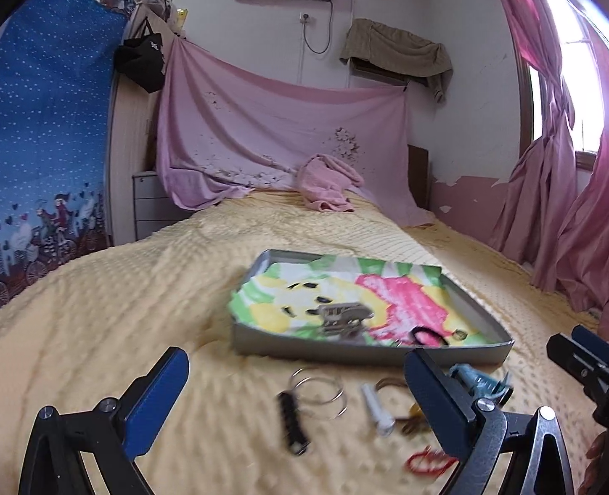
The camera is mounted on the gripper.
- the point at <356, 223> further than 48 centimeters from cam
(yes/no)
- Yes
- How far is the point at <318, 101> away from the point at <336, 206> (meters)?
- Around 0.937 meters
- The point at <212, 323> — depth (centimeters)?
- Around 26.9 centimeters
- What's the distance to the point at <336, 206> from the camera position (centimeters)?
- Around 112.8 centimeters
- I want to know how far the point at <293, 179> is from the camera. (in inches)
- Around 53.7 inches
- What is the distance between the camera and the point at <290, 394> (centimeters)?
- Around 18.2 centimeters
